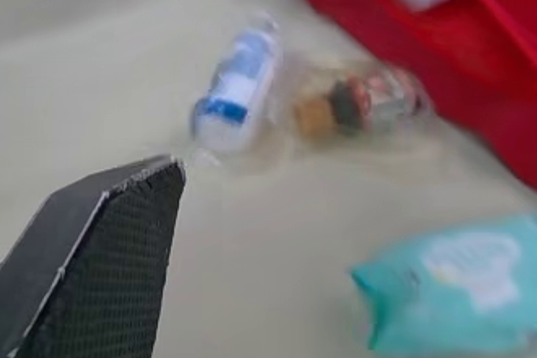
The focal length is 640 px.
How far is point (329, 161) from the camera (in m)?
0.297
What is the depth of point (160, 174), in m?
0.091
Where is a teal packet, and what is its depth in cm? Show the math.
Pixel: (493, 287)
Edge pixels: (471, 225), (499, 354)
Apparent span = √((499 - 471)² + (354 - 225)²) = 132 px
Physical span ≈ 5.0 cm
Depth = focal length × physical span / apparent span = 640 × 5.0 / 132 = 24.2 cm
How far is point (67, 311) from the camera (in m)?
0.063
